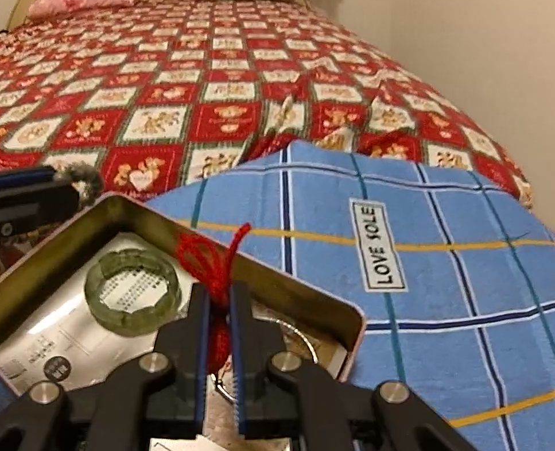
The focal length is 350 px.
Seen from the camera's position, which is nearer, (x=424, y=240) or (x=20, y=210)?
(x=20, y=210)

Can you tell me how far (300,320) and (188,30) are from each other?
0.982 m

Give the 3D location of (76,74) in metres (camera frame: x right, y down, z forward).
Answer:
(-0.416, -0.321, 0.603)

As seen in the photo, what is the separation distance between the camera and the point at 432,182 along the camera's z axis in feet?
1.169

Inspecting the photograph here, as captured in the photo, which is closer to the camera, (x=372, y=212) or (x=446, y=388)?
(x=446, y=388)

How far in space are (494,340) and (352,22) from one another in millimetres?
2378

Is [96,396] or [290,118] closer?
[96,396]

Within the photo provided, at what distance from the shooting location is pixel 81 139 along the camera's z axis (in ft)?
1.285

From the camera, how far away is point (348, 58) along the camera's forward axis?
0.762 m

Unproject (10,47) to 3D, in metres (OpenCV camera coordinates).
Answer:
(-0.957, -0.658, 0.893)

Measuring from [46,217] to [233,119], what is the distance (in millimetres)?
352

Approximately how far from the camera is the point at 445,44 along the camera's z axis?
1.562 m

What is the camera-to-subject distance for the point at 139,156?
38.0 cm

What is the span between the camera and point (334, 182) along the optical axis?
330 millimetres

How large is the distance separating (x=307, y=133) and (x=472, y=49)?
1.501 metres

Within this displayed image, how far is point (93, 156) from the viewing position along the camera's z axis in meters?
0.372

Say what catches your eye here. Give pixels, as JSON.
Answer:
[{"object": "red knotted cord", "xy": [211, 258]}]

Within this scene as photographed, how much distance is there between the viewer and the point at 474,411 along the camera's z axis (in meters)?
0.189
